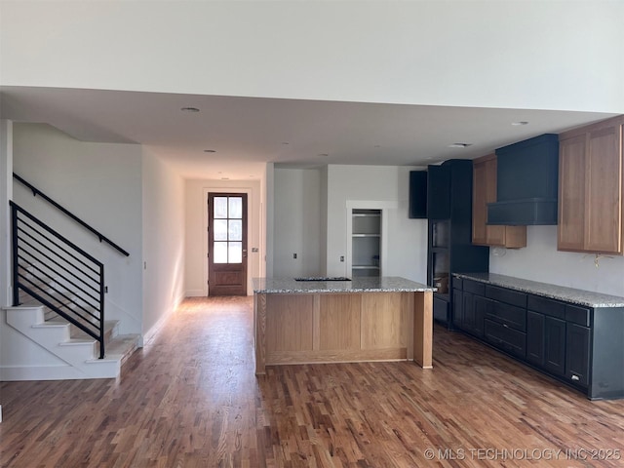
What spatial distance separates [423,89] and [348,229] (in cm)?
331

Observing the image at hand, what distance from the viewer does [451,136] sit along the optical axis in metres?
4.36

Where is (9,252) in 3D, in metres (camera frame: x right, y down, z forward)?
(-2.81, 0.17, 3.81)

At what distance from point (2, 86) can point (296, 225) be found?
174 inches

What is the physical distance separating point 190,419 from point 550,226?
433 cm

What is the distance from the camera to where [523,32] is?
3.30 metres

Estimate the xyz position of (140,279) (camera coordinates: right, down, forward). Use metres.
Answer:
(-2.08, 0.55, 5.00)

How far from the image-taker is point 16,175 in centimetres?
460

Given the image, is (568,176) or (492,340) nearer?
(568,176)

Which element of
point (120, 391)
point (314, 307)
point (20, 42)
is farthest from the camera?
point (314, 307)

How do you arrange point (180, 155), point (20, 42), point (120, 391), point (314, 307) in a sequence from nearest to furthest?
point (20, 42) < point (120, 391) < point (314, 307) < point (180, 155)

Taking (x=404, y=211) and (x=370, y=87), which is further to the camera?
(x=404, y=211)

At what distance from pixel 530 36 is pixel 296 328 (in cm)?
343

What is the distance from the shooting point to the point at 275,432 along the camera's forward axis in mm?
2953

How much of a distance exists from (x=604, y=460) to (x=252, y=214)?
703 cm

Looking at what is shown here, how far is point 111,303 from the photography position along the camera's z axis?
4.96 meters

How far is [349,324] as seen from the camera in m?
4.52

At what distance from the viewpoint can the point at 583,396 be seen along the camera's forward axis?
11.9ft

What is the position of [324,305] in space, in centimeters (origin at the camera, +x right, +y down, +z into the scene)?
(13, 78, 446)

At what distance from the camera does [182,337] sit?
5477mm

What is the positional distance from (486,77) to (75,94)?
3.18 m

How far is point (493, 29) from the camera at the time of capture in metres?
3.28

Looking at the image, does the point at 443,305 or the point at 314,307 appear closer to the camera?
the point at 314,307
